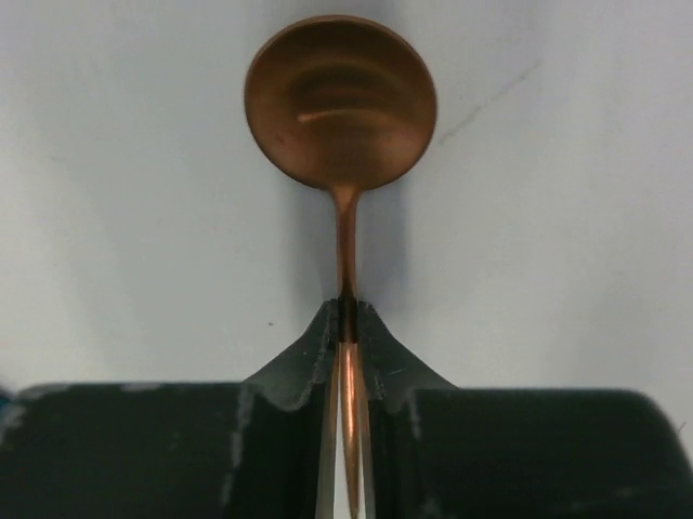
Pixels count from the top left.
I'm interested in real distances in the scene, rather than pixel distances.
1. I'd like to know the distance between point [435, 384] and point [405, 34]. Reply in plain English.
As the crow flies, point [435, 384] to point [405, 34] is 0.09 m.
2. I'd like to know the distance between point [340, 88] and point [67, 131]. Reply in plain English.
As the crow flies, point [340, 88] to point [67, 131] is 0.08 m.
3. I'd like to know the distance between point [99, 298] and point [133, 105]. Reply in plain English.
As the crow flies, point [99, 298] to point [133, 105] is 0.07 m.
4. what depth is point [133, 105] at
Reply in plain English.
The distance between the camera and point [133, 105] comes out to 0.12 m.
